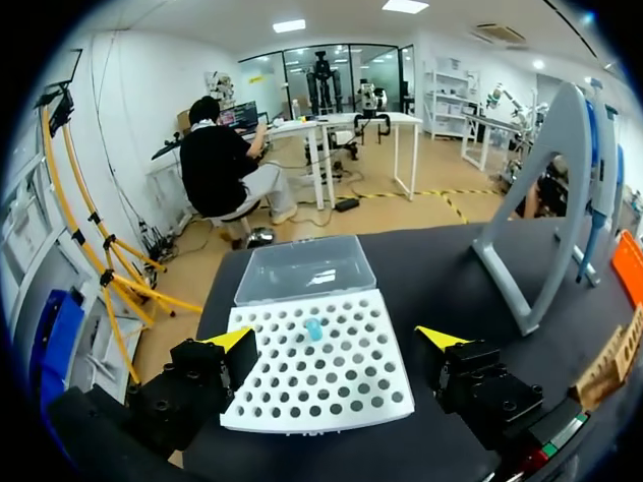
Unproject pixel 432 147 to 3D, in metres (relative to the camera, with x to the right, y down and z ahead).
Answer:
(1.838, -1.594, 3.045)

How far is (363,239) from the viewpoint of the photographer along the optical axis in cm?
31.9

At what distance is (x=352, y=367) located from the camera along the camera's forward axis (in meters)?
0.124

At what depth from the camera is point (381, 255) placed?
0.946 ft

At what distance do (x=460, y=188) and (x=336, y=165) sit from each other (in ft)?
4.963

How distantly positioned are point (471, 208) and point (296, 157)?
2.491 metres

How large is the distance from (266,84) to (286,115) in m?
1.038

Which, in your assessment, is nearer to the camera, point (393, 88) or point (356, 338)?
point (356, 338)

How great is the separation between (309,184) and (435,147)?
2.401 meters

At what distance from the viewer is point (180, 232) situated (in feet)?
6.347

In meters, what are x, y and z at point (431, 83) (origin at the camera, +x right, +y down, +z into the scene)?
(2.095, -3.151, 3.002)

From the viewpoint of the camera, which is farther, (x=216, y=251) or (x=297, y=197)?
(x=297, y=197)

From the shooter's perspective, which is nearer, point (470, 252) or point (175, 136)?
point (470, 252)

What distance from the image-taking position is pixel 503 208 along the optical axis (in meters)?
0.201

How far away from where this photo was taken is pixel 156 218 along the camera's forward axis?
1761 millimetres

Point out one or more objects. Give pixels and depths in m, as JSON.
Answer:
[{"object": "white tip box", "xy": [317, 394], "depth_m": 0.112}]

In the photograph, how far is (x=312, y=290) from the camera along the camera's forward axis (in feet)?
0.745

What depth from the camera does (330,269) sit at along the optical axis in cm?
24.7
